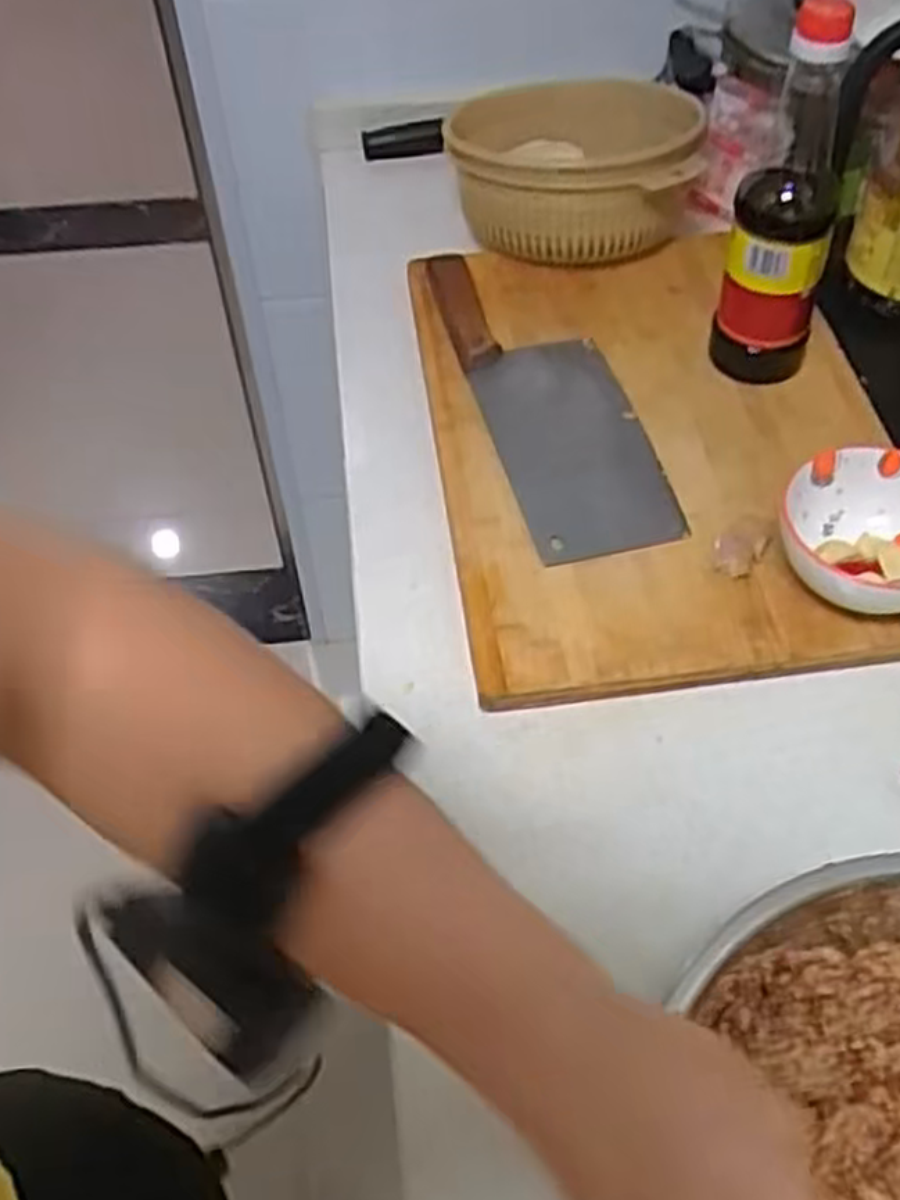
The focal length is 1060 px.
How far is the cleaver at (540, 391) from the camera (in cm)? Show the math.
Edge pixels: (456, 254), (583, 561)
True span ≈ 23.5 cm
Span in pixels = √((583 − 456)² + (561 − 254)²) = 332 px
Distance from the camera = focal length × true span ÷ span in pixels = 1060 × 23.5 ÷ 332 = 75.0 cm
